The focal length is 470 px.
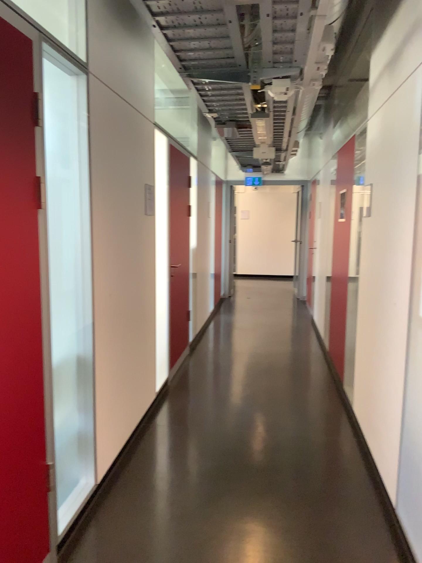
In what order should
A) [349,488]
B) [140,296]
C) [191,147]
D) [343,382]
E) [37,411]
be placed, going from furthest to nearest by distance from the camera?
[191,147] → [343,382] → [140,296] → [349,488] → [37,411]

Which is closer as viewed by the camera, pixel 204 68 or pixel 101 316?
pixel 101 316

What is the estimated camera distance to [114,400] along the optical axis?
2.70 m

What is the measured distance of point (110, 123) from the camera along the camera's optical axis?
2500 millimetres

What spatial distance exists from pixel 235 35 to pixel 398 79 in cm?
85

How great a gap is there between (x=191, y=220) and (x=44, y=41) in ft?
10.4

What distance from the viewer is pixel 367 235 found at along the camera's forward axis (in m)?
3.02

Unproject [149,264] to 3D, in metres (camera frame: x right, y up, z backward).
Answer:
(-0.46, 0.12, -3.48)

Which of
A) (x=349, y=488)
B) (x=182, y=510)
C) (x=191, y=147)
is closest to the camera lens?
(x=182, y=510)

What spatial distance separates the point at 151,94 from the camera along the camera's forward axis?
11.2 ft

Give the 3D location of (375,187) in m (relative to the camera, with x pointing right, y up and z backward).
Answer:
(0.97, 0.55, -2.79)

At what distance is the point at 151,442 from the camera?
3064mm

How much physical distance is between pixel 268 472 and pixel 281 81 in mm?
2332

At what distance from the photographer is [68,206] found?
226 cm

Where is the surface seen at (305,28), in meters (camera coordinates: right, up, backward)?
(0.43, 1.15, -2.15)

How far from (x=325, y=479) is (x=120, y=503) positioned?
113 cm

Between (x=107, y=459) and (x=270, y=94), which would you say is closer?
(x=107, y=459)

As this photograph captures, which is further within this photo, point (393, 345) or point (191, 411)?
point (191, 411)

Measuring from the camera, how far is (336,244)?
423 centimetres

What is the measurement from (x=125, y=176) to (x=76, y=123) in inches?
23.7

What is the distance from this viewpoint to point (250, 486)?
8.50ft

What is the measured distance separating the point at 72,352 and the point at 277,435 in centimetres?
158

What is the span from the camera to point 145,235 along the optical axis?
3.33 meters
